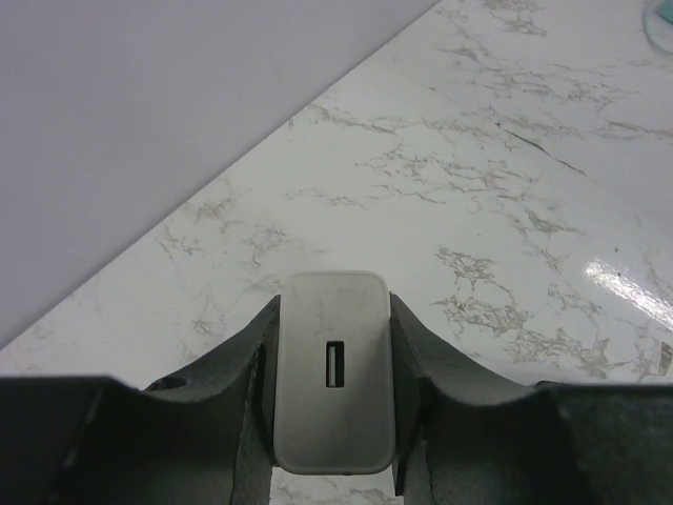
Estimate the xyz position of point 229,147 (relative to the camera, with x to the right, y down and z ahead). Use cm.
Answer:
(-11.4, -10.7, 41.6)

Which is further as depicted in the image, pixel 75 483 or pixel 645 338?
pixel 645 338

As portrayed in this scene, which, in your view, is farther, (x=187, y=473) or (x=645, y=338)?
(x=645, y=338)

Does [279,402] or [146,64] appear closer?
[279,402]

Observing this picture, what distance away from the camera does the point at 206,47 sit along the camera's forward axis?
0.328 meters

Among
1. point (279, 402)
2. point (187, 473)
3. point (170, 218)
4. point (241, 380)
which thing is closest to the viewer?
point (187, 473)

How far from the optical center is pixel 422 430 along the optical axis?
7.7 cm

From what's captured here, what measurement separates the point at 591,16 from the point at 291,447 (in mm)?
590

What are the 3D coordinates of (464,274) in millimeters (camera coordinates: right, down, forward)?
(104, 17, 352)

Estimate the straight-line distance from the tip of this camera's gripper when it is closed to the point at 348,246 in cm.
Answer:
22.5

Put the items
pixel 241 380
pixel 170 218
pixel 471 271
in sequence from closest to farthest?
pixel 241 380, pixel 471 271, pixel 170 218

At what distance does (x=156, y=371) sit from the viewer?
0.337 meters

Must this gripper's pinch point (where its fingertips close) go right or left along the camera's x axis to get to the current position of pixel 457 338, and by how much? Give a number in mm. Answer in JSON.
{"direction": "right", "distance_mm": 93}

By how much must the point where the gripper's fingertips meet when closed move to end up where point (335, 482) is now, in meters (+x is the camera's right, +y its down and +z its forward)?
(-0.003, 0.143, 0.141)

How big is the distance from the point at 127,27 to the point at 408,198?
10.15 inches

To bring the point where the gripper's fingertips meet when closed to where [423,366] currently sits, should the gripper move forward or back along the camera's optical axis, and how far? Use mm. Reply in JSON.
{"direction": "back", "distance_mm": 64}

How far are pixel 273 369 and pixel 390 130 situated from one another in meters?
0.367

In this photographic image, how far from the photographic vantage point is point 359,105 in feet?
1.475

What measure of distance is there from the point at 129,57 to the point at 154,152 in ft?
0.271

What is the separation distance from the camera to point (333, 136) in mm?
434

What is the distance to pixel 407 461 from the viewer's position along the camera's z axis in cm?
9.4

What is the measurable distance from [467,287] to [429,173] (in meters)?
0.122

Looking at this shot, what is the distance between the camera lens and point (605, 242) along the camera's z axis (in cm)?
35.3

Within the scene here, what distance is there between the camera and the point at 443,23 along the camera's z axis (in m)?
0.499

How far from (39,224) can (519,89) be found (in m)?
0.470

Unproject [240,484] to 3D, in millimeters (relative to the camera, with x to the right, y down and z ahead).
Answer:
(-19, 43, 77)

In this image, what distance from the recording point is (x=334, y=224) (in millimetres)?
385
